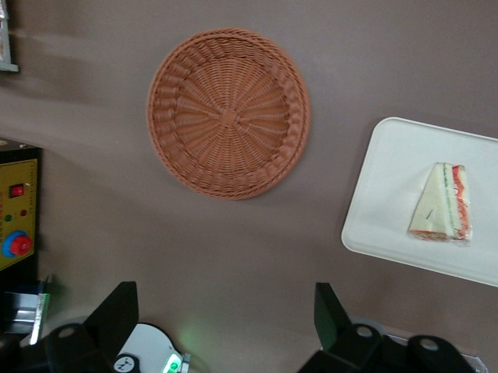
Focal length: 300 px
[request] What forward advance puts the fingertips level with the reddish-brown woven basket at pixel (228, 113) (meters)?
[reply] 0.429 m forward.
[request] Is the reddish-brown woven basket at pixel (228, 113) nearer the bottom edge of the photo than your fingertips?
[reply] No.
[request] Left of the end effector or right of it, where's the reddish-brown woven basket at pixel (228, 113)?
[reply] Left, judging by the image.
